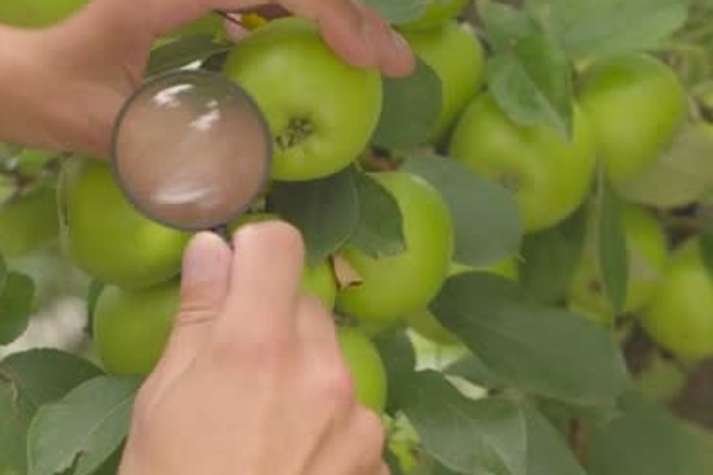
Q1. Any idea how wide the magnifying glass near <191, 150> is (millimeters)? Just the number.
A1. 61

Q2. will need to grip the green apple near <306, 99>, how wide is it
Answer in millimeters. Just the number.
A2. 64

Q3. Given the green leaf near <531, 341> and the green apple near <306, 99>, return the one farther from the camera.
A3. green leaf

